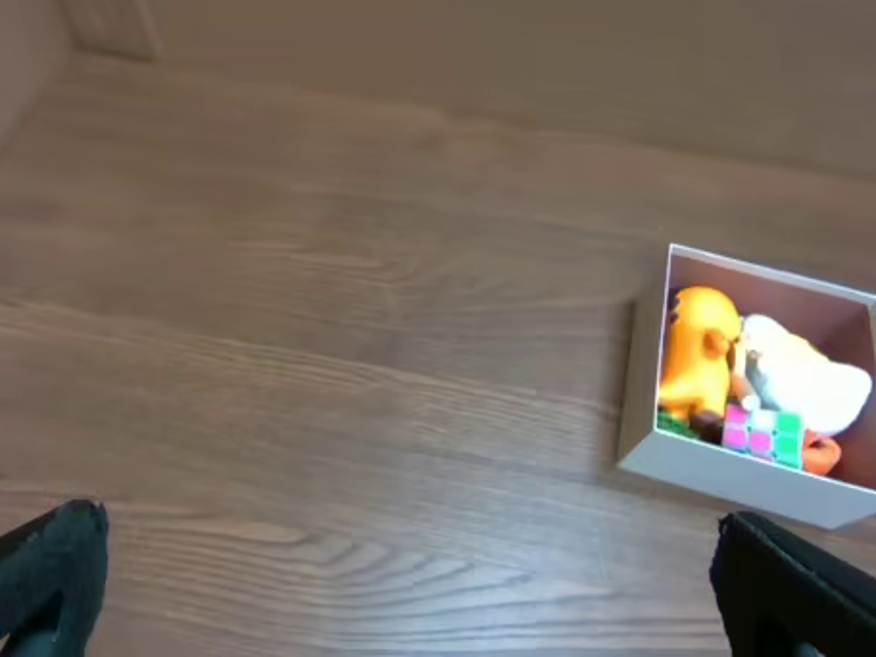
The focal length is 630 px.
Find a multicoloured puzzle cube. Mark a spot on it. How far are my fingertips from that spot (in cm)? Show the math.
Where the fingertips would meet: at (410, 535), depth ≈ 9.5 cm
Multicoloured puzzle cube: at (765, 433), depth ≈ 51.3 cm
Forward = object depth − fingertip depth = 51.3 − 9.5 = 41.8 cm
Right of the fingertips ≈ 29.0 cm
Down from the fingertips ≈ 6.5 cm
Total distance = √(forward² + right² + down²) = √(41.8² + 29.0² + 6.5²) = 51.3 cm
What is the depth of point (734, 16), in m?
0.634
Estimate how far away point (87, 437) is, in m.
0.544
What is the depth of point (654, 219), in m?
0.714
